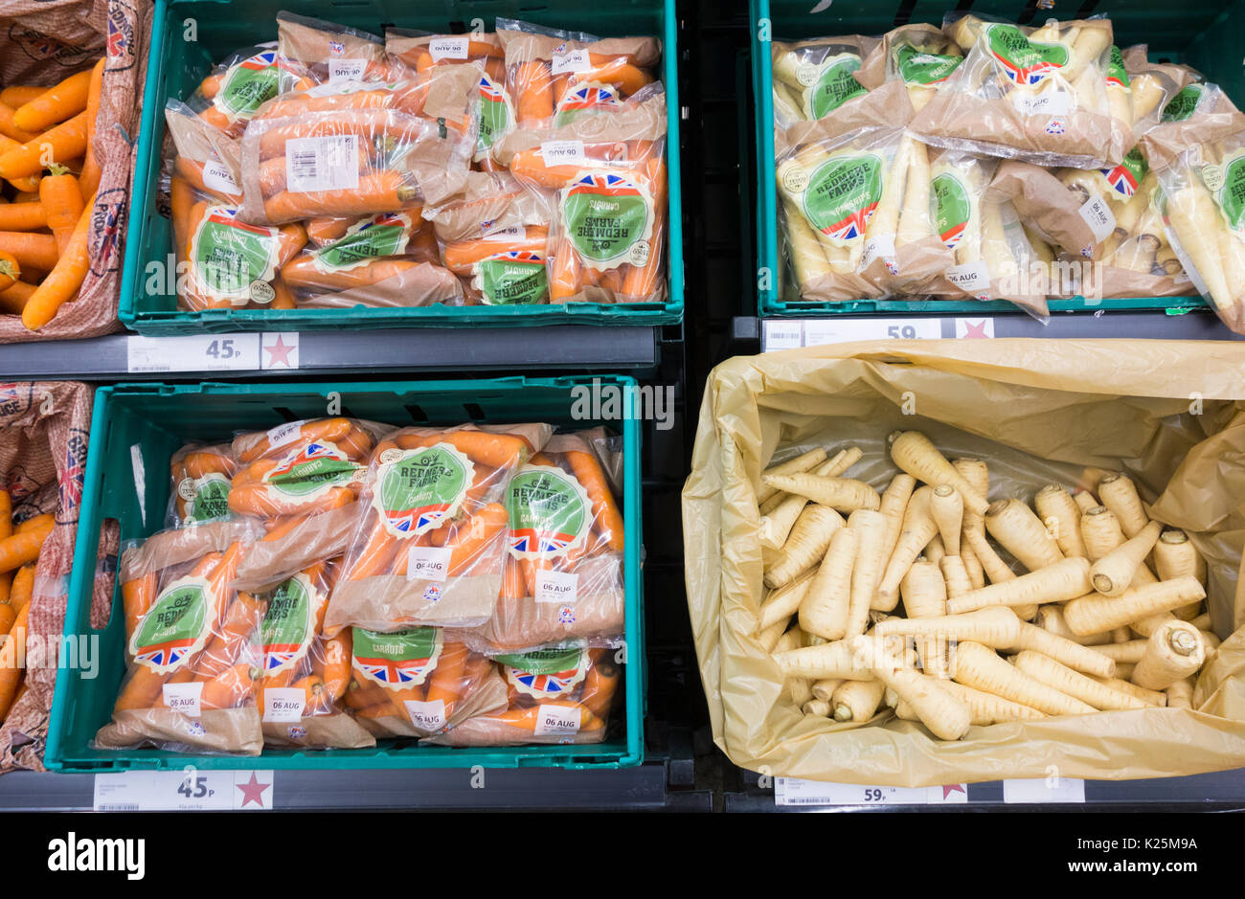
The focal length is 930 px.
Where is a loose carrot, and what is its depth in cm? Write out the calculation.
Location: (61, 277)
Opposite edges: (32, 330), (94, 197)
Span in the image = sqrt((94 - 32)**2 + (330 - 197)**2) = 147 px
Real span ~ 15.8 cm
Depth = focal length * real span / span in the image = 930 * 15.8 / 147 = 100.0 cm
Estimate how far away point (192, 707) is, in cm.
89.6
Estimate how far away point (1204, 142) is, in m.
0.992
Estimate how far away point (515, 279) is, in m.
0.931
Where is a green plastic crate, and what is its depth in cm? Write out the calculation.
Location: (268, 406)
Opposite edges: (79, 550), (636, 550)
Span in the image = 636 - 79 = 557 px
Real span ~ 57.9 cm
Depth = focal length * real span / span in the image = 930 * 57.9 / 557 = 96.7 cm
